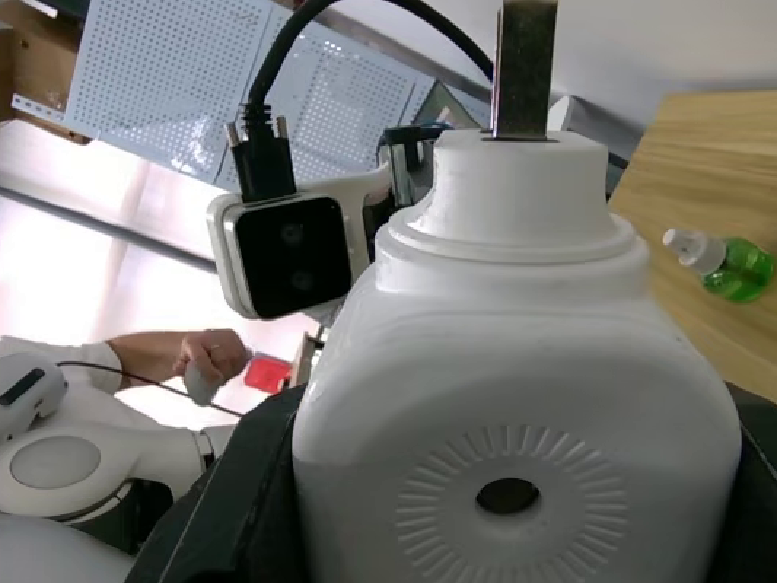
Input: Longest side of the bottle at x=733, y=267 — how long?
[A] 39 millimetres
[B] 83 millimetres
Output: [B] 83 millimetres
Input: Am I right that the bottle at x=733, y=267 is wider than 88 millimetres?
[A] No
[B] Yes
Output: [A] No
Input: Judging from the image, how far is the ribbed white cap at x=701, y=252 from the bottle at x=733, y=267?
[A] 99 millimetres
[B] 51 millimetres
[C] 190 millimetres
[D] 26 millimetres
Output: [D] 26 millimetres
